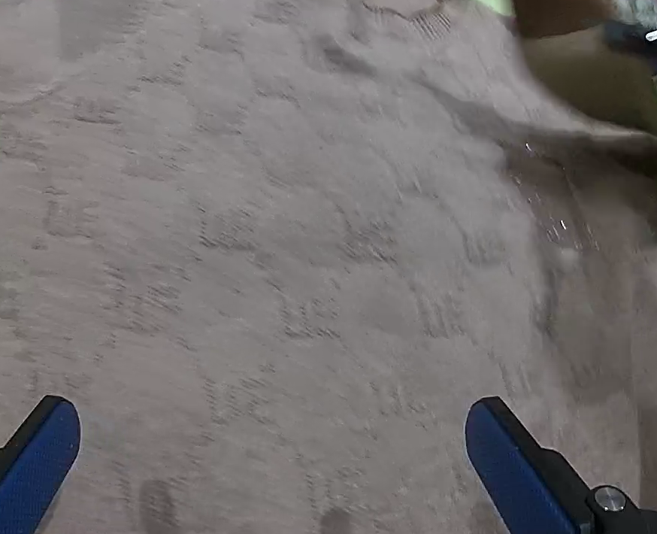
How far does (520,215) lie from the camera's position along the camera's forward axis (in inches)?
11.02

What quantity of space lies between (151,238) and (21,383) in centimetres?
8.5

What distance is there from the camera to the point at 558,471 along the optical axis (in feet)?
0.254

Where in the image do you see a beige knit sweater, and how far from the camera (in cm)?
(282,242), 21.5 cm

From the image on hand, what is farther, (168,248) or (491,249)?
(491,249)

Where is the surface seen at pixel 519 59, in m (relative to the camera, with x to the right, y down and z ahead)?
(0.186, -0.194, 0.384)

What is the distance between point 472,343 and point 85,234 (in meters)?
0.189

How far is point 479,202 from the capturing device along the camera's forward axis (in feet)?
0.891

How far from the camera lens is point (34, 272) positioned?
0.553 ft

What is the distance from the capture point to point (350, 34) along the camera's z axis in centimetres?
30.8

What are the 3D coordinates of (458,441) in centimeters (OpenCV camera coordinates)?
(6.0, 7.7, 19.2)

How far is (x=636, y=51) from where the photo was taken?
0.714ft

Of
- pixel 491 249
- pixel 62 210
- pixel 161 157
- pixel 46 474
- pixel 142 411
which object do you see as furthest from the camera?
pixel 491 249

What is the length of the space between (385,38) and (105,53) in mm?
205

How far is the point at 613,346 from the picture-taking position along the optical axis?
0.253 m

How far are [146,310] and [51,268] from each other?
0.153 ft

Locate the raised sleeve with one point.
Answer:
[605,75]

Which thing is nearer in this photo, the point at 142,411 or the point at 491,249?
the point at 142,411

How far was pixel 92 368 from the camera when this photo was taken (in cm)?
15.9
